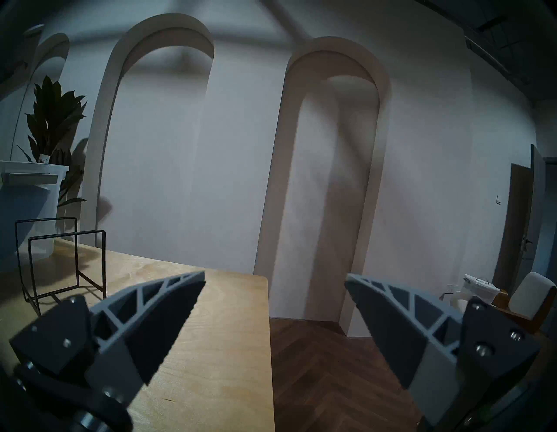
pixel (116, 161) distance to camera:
5 feet.
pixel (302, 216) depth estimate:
5 feet.
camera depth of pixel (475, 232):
6 feet.
